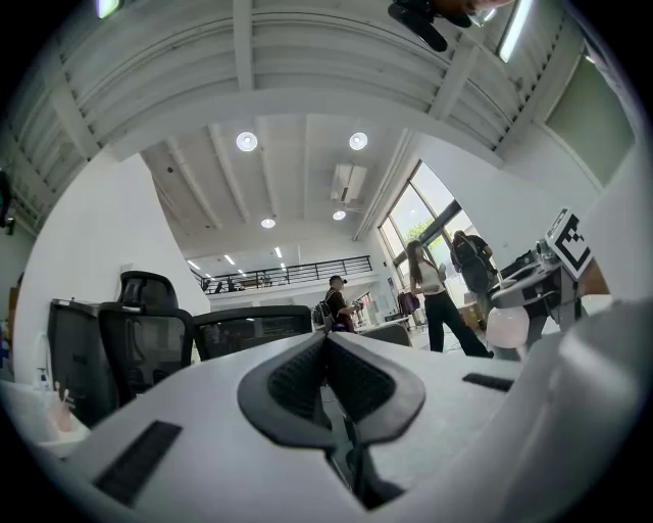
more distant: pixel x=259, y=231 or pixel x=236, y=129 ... pixel x=259, y=231
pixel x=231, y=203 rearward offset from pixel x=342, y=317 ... 3.20m
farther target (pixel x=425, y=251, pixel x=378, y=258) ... pixel x=378, y=258
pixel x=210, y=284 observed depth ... 5.65m
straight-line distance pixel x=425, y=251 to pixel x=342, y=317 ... 4.07m
